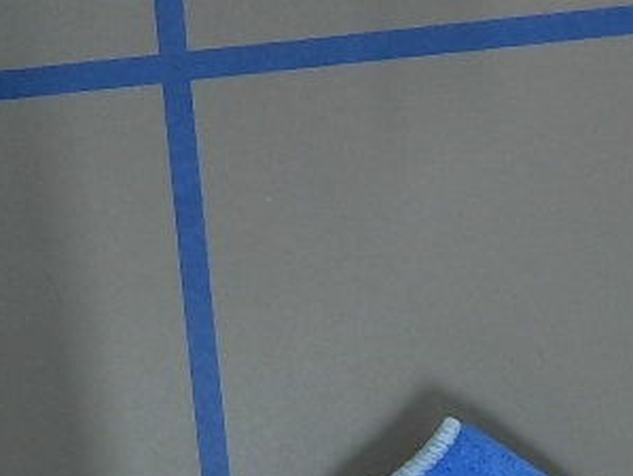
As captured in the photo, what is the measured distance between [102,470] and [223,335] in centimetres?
6.4

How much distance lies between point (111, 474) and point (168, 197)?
0.327 ft

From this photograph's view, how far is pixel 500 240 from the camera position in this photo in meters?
0.348

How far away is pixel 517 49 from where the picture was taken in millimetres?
343

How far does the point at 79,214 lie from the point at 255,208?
6.1 cm

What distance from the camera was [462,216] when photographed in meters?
0.346

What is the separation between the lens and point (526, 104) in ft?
1.131

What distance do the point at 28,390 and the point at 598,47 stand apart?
23.1cm

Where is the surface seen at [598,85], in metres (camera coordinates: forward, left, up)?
(0.346, -0.097, 0.053)

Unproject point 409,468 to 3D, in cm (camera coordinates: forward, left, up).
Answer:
(33.3, -3.1, -7.7)

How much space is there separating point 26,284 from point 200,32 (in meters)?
0.106

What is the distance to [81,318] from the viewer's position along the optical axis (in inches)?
13.26

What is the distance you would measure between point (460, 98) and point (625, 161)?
0.062 metres

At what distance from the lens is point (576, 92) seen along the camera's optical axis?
1.135 feet

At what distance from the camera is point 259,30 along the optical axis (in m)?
0.334

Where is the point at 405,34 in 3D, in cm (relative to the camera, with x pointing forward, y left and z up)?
(33.9, -3.0, 7.0)

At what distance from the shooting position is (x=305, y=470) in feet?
1.149

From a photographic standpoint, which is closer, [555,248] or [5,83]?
[5,83]

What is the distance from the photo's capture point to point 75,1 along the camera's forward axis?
32.7 cm
